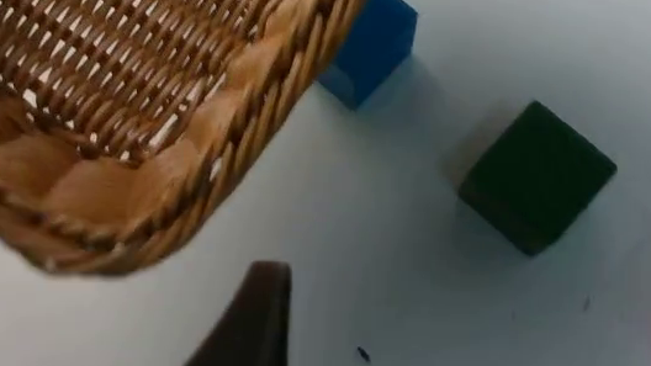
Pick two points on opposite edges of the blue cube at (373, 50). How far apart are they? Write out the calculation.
Physical span ≈ 6.6 cm
Opposite edges: (341, 102), (405, 1)
Span in the image = √((405 − 341)² + (102 − 1)²) = 120 px
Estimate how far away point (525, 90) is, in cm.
41.2
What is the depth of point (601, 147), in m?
0.399
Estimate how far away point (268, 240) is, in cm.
39.2
